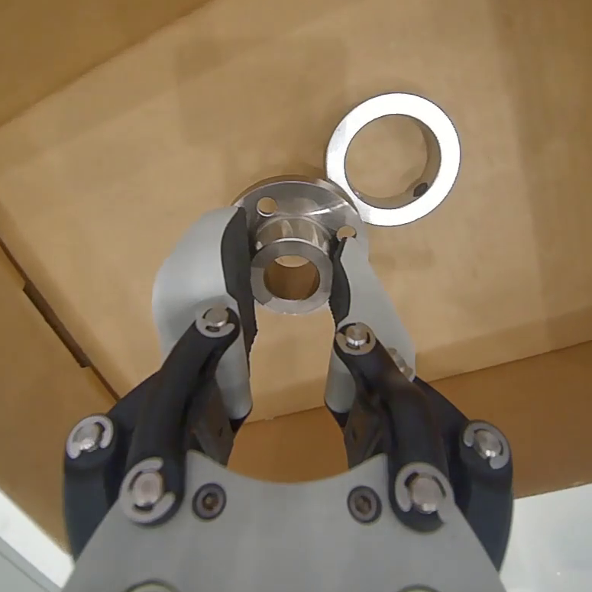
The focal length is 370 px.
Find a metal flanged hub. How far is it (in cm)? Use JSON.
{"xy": [296, 218], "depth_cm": 12.7}
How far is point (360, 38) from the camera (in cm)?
13.5
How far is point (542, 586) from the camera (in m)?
0.27
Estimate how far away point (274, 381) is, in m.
0.20
